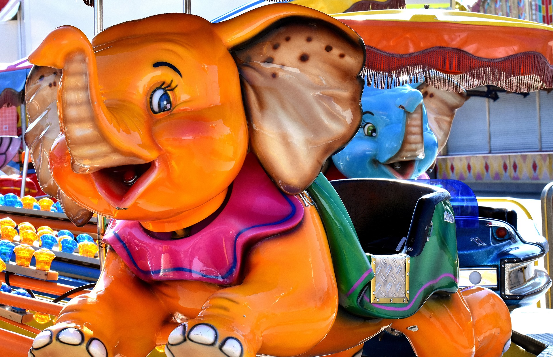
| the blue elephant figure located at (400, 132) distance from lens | 3.92m |
